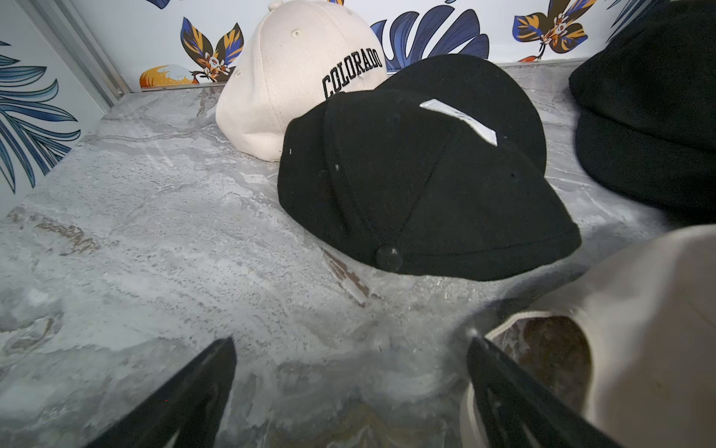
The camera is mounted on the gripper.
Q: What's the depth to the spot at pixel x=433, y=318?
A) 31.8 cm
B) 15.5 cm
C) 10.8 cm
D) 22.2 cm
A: B
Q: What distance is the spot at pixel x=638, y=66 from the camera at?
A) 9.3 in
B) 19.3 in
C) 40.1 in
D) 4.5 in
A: A
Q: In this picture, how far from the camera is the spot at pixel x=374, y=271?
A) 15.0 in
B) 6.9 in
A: B
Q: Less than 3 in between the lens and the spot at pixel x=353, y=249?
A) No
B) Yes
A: A
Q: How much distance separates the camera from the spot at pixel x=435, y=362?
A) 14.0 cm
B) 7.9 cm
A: A
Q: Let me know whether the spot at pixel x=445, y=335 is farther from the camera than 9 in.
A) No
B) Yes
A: A
